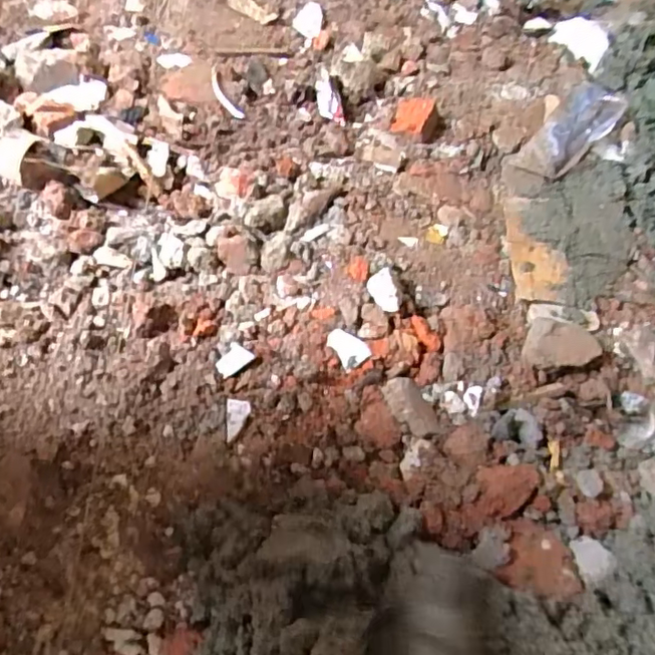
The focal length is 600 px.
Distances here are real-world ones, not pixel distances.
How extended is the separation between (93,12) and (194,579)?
2.656 feet

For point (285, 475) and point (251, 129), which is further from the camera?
point (251, 129)

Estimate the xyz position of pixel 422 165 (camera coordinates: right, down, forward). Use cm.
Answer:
(11.1, -18.9, 70.1)

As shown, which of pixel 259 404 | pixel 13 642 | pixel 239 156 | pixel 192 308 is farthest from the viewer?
pixel 239 156

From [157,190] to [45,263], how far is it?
147 mm

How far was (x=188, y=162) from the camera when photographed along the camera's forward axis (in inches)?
27.80

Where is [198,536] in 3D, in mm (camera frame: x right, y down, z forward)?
(-104, 168, 482)

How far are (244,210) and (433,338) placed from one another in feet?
0.805

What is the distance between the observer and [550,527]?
0.504 m

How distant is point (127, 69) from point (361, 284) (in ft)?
1.473

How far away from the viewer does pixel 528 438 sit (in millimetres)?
532

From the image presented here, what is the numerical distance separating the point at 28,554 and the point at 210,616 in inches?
6.00

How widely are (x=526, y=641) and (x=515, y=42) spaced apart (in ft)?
2.486

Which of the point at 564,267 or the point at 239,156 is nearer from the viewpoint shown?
the point at 564,267

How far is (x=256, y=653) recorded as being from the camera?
1.316 ft

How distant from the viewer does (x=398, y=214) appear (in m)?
0.657

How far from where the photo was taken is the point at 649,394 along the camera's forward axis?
57.3 cm

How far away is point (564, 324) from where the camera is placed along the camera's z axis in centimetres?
59.1

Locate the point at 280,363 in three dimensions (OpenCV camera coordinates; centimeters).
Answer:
(-4.4, 3.4, 56.4)

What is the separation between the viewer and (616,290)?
62.9 cm

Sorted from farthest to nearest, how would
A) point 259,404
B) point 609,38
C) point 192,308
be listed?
1. point 609,38
2. point 192,308
3. point 259,404

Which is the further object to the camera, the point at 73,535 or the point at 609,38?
the point at 609,38

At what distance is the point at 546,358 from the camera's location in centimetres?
56.7
